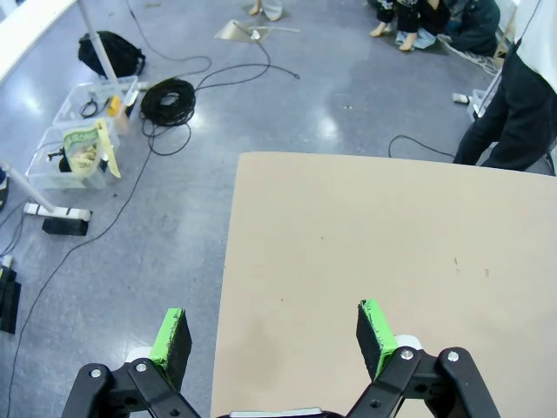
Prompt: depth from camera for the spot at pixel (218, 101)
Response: 1766 millimeters.

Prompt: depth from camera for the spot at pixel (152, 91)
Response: 1792 millimeters.

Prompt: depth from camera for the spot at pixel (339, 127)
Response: 1633 millimeters.

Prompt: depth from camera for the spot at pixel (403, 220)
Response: 441 millimeters.

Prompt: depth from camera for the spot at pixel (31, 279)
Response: 1336 millimeters.

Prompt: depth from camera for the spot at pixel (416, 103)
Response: 1716 millimeters.

